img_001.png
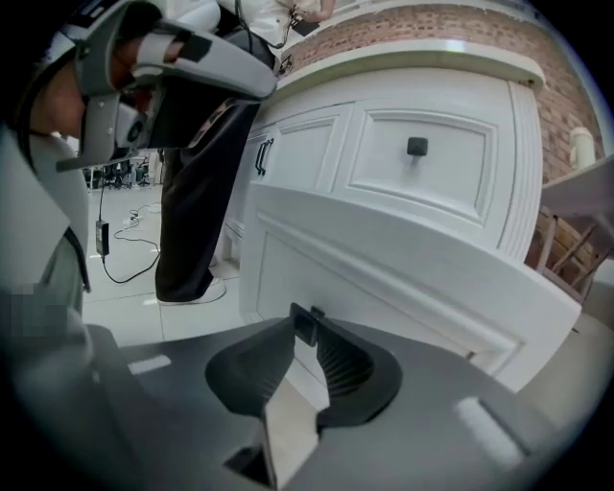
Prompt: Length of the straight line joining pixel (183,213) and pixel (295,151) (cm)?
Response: The 3D distance between pixel (183,213) and pixel (295,151) comes to 36.5 cm.

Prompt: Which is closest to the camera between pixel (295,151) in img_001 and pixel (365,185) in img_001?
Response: Of pixel (295,151) in img_001 and pixel (365,185) in img_001, the shallower in depth is pixel (365,185) in img_001.

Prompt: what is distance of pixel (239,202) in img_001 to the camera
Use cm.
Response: From the look of it, pixel (239,202) in img_001 is 59.3 cm from the camera.

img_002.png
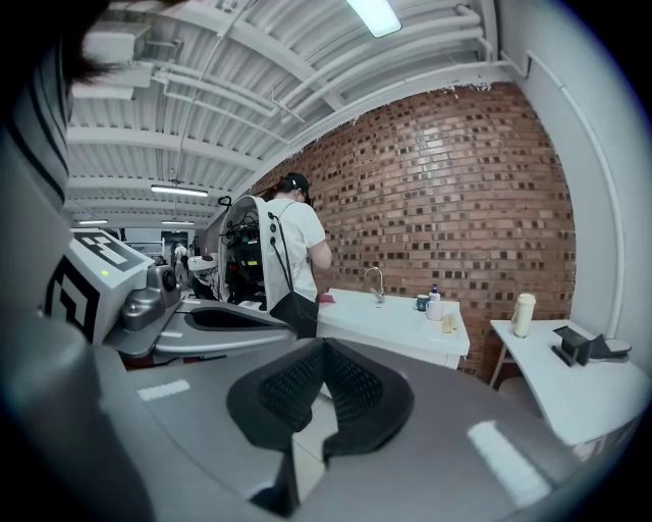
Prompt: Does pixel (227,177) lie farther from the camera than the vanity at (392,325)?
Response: yes

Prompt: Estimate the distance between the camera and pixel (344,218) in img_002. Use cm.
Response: The photo places pixel (344,218) in img_002 at a depth of 131.6 cm.

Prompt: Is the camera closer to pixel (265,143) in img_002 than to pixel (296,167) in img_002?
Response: no

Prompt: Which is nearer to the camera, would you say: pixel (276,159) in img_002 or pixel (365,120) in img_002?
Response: Between pixel (276,159) in img_002 and pixel (365,120) in img_002, the one more in the foreground is pixel (365,120) in img_002.

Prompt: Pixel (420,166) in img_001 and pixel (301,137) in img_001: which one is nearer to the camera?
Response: Depth-wise, of pixel (420,166) in img_001 and pixel (301,137) in img_001, the nearer is pixel (420,166) in img_001.

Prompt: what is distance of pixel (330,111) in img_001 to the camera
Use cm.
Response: Along the camera's viewing axis, pixel (330,111) in img_001 is 26.2 cm out.

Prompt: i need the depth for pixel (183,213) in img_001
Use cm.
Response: The camera sees pixel (183,213) in img_001 at a depth of 34.2 cm.

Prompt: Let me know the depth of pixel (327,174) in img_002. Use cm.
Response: The camera is separated from pixel (327,174) in img_002 by 142.2 cm.

